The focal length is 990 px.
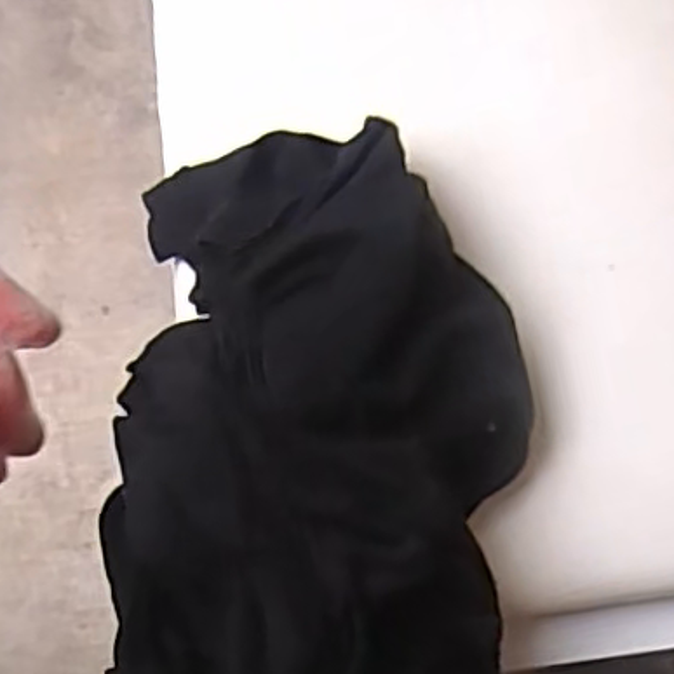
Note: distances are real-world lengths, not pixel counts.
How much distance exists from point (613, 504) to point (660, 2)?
19.4 centimetres

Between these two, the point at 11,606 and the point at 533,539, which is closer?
the point at 533,539

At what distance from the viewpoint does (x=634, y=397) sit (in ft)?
1.06

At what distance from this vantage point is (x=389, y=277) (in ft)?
0.89

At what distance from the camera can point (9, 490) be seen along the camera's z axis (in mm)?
678

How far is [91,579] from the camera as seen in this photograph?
660 mm

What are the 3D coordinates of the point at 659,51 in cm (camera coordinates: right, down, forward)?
(12.1, -10.7, 36.6)

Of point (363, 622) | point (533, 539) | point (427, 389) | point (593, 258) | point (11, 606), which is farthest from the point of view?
point (11, 606)

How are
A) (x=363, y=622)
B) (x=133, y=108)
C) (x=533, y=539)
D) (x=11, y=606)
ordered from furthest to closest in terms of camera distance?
(x=133, y=108) > (x=11, y=606) > (x=533, y=539) > (x=363, y=622)

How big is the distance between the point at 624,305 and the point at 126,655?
191 millimetres

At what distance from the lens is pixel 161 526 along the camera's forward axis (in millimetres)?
254

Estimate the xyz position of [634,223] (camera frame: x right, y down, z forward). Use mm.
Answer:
(103, -40, 343)

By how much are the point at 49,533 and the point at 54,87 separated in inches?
14.05

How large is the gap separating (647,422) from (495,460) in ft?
0.20

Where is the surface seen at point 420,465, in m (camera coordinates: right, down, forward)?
(0.022, 0.034, 0.264)

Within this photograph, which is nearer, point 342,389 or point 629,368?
point 342,389

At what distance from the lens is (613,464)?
12.42 inches

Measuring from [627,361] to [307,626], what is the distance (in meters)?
0.15

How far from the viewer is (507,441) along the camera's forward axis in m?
0.30

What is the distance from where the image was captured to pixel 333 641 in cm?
24.2

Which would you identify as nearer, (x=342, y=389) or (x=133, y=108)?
(x=342, y=389)

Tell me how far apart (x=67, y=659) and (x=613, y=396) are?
0.46 meters

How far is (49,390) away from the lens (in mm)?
704
